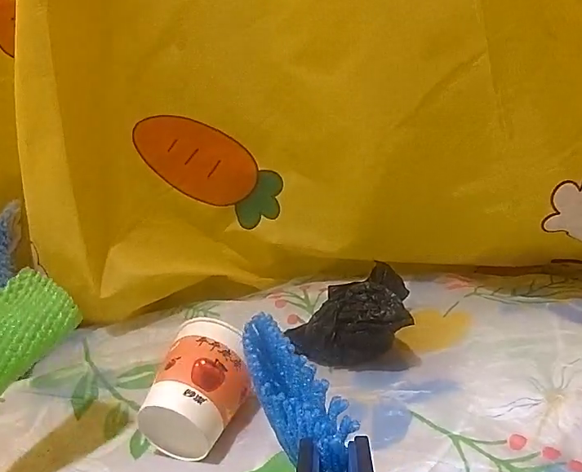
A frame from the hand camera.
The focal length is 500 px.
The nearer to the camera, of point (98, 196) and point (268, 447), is point (268, 447).
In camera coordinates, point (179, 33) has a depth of 47.0 centimeters.
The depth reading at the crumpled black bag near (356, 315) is 37.3 centimeters.
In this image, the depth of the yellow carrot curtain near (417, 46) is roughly 34.9 centimeters.
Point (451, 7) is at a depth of 32.2 centimeters.
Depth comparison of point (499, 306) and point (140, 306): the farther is point (140, 306).
